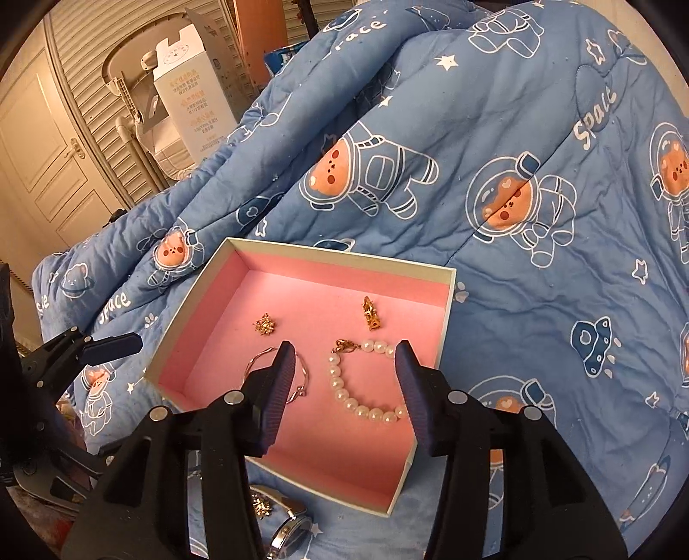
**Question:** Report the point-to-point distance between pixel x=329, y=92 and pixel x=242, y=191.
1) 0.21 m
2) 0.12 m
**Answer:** 2

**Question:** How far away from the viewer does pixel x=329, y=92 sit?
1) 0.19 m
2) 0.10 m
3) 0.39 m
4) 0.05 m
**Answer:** 1

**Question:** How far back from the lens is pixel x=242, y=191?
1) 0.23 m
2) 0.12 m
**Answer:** 1

